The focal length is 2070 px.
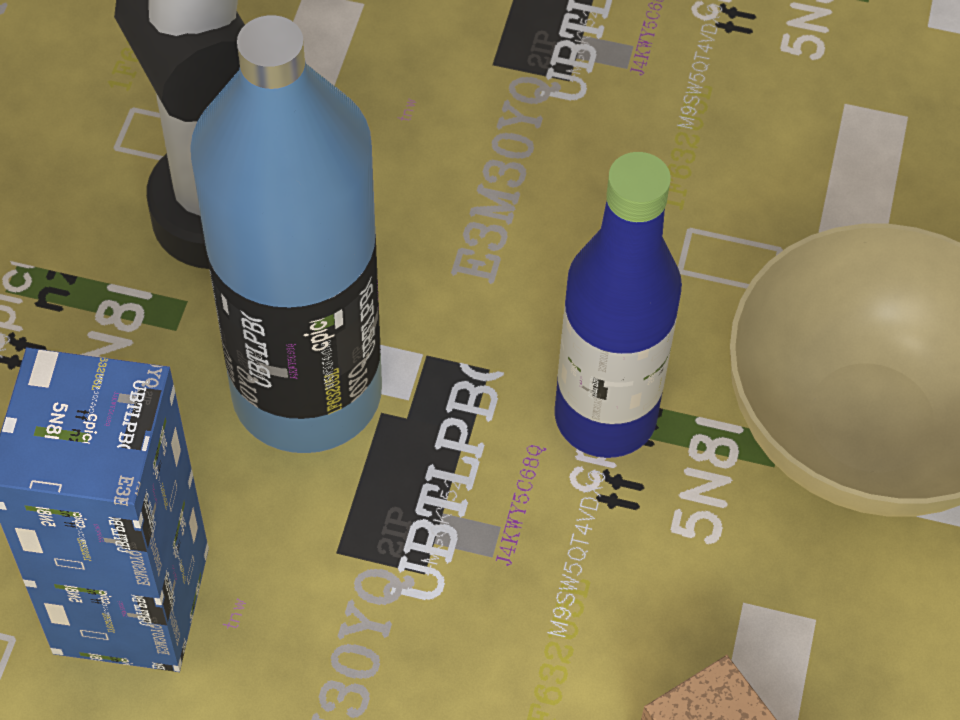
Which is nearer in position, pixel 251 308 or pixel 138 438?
pixel 138 438

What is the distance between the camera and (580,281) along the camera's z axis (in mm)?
1067

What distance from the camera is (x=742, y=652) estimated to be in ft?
3.69

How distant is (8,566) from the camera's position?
1.14m

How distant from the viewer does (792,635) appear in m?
1.13

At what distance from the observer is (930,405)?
120.2 cm

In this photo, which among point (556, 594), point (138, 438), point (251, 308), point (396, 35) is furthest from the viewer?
point (396, 35)

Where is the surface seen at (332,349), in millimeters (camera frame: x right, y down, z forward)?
(-78, -6, 1096)

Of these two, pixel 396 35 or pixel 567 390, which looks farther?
pixel 396 35

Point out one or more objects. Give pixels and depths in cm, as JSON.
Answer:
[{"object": "box", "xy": [102, 507], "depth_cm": 95.0}, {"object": "bowl", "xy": [857, 367], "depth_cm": 121.5}]

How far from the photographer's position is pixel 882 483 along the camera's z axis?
1.17 meters

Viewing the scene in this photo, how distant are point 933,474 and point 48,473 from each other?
50.9 cm

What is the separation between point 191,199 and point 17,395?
10.67 inches

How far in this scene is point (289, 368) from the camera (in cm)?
110.2

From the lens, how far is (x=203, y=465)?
46.36 inches

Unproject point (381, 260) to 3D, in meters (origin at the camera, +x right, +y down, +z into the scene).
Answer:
(-0.060, -0.060, 1.252)

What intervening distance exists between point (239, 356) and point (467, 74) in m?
0.30

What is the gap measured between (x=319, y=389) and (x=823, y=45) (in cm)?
44.0
